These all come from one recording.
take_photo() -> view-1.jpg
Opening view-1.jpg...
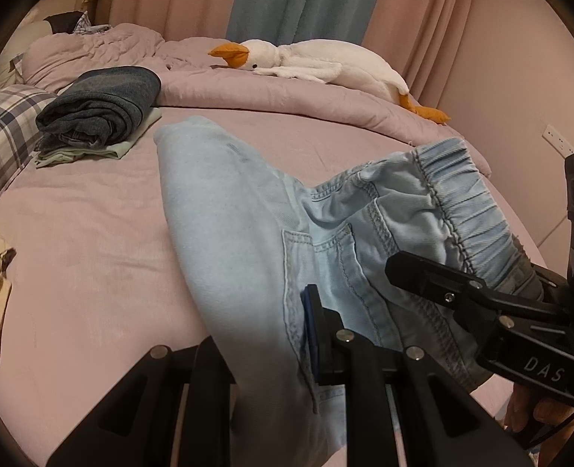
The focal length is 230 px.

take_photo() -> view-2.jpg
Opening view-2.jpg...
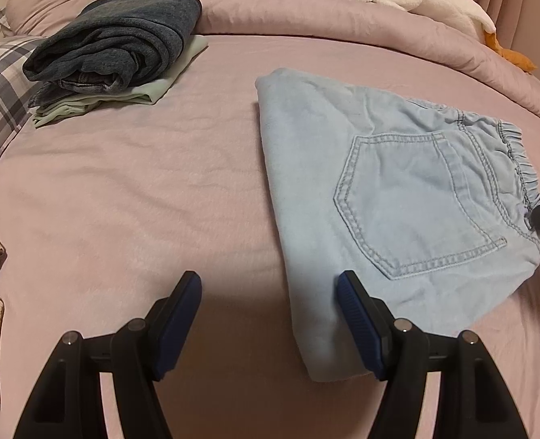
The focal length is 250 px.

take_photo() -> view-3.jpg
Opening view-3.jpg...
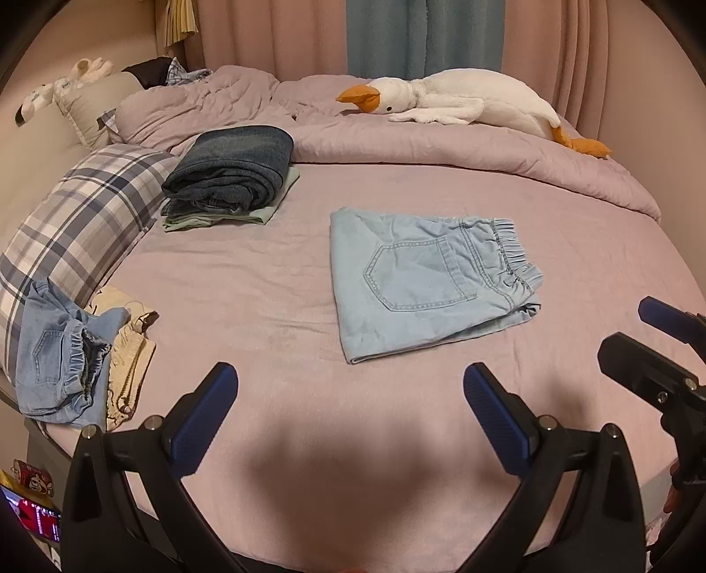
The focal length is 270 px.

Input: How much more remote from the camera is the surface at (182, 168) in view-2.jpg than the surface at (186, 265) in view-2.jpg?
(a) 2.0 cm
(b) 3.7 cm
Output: b
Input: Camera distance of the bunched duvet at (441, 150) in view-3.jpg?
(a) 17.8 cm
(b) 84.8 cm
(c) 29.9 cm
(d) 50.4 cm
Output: d
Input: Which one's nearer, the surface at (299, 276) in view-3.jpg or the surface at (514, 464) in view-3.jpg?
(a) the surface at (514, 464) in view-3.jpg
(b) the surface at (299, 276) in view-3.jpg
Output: a
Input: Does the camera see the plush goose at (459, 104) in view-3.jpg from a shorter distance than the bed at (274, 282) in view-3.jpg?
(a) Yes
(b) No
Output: b
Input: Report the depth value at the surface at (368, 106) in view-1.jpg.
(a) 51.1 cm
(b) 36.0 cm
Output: a
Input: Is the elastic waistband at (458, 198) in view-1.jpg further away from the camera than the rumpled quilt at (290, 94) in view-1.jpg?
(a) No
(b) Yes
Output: a
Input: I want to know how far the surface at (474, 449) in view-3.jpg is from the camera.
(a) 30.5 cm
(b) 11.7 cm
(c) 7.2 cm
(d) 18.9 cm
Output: d
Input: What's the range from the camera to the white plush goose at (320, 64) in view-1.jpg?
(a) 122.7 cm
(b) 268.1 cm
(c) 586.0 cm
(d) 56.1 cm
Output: d
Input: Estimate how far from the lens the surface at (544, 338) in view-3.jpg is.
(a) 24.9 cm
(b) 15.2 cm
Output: a
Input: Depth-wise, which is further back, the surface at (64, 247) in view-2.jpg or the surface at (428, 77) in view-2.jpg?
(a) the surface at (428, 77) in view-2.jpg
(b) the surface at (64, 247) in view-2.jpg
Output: a
